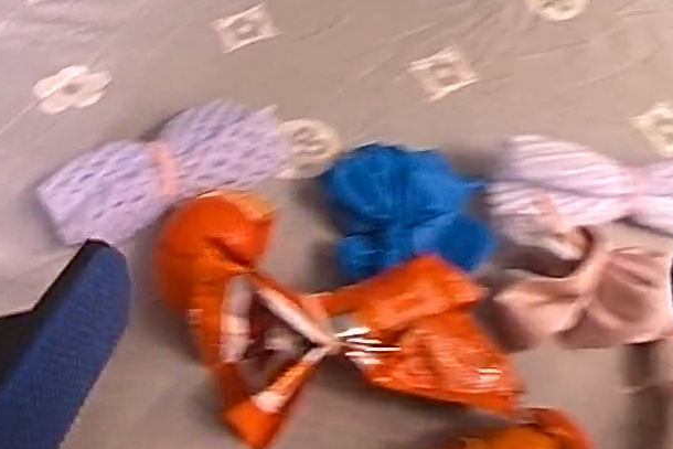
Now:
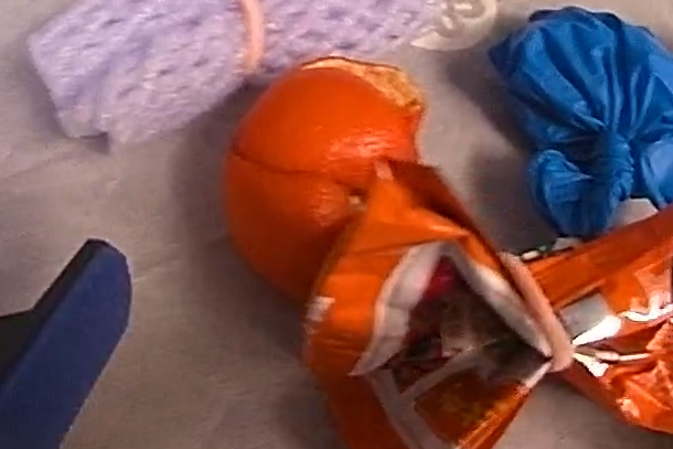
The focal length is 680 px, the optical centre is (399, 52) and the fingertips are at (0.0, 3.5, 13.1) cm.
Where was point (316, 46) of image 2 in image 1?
[208, 184]
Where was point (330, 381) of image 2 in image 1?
[218, 370]
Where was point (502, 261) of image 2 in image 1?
[292, 295]
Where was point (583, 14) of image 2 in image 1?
[381, 147]
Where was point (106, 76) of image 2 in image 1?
[85, 208]
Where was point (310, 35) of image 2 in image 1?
[204, 177]
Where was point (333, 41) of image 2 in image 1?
[219, 179]
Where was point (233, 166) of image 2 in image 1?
[161, 256]
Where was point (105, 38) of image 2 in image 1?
[82, 186]
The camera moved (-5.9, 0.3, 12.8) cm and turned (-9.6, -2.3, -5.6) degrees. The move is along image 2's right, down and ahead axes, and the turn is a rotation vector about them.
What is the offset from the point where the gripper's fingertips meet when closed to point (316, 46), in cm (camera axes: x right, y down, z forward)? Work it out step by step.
Match in image 1: (208, 184)
Lens distortion: too large to triangulate
Depth by eye ≈ 19.9 cm
Right of the camera = (x - centre x) · depth / focal length = (316 - 399) · 19.9 / 680 = -2.4 cm
Down from the camera = (y - centre y) · depth / focal length = (46 - 52) · 19.9 / 680 = -0.2 cm
Offset = (right, down, depth) - fingertips = (-2.4, -0.2, 19.9) - (0.0, 3.5, 13.1) = (-2.4, -3.7, 6.8) cm
Would closing now pinch that exact spot? no
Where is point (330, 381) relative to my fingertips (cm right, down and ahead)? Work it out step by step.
Match in image 1: (218, 370)
Lens distortion: too large to triangulate
Depth by eye ≈ 13.9 cm
Right of the camera ≈ -1.5 cm
Down from the camera ≈ 7.3 cm
Offset = (right, down, depth) - fingertips = (-1.5, 7.3, 13.9) - (0.0, 3.5, 13.1) = (-1.5, 3.8, 0.8) cm
Would closing now pinch that exact spot? no
